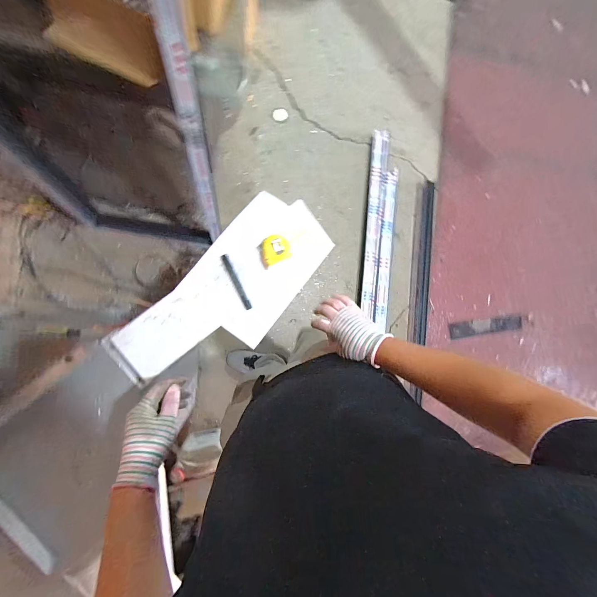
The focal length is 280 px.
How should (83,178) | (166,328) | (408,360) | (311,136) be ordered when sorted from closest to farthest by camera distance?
(408,360)
(166,328)
(83,178)
(311,136)

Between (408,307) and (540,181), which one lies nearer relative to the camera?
(408,307)

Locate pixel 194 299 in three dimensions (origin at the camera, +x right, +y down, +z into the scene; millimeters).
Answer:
(-222, 2, 602)

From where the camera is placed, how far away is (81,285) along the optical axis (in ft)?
3.928

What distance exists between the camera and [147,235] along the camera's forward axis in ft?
4.441

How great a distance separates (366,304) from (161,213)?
107.2 cm

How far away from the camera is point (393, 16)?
1.483m

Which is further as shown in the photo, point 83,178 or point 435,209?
point 435,209

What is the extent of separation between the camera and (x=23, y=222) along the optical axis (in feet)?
3.672

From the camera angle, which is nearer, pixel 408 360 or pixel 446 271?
pixel 408 360

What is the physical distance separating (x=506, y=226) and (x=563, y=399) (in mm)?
1626

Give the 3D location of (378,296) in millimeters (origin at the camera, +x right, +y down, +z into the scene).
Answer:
(403, -9, 1423)

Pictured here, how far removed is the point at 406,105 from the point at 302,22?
27.86 inches

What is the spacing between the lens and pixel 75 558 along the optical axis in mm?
532

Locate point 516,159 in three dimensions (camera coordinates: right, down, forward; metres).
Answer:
(1.233, -0.785, 1.595)

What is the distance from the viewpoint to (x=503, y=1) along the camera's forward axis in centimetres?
146.7

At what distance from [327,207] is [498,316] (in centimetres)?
112.4

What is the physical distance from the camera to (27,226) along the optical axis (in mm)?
1140

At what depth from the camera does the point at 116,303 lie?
4.013ft

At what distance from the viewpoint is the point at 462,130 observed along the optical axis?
158.7 centimetres

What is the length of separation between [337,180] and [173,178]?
0.777 meters

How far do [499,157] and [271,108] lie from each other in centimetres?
129.2

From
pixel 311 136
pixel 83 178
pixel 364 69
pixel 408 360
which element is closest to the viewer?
pixel 408 360
